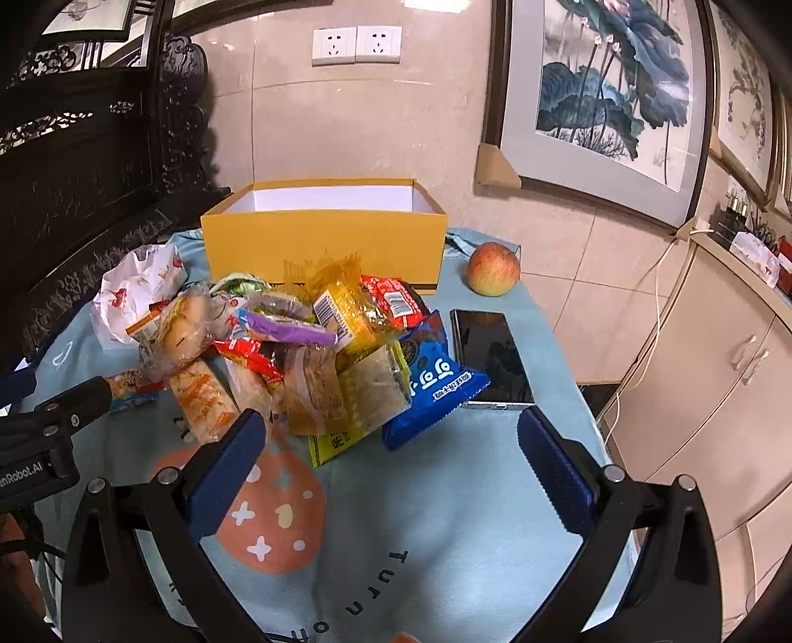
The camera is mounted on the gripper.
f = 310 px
Looking at the picture, what's the actual width of the apple?
Options: 14.2cm | 7.6cm | 4.1cm
=> 7.6cm
How distant is the dark phone at x=489, y=356 from the apple at x=494, y=270?
Options: 8.5cm | 5.1cm | 23.2cm | 14.0cm
=> 14.0cm
Let me check the distance from the box at x=322, y=243 to the blue cookie packet at x=430, y=376.
Options: 6.4cm | 12.1cm | 3.4cm | 22.8cm
=> 22.8cm
checking depth order, the apple or the dark phone nearer the camera?
Options: the apple | the dark phone
=> the dark phone
Distance from camera: which is greater, the blue cookie packet or the box?
Options: the box | the blue cookie packet
=> the box
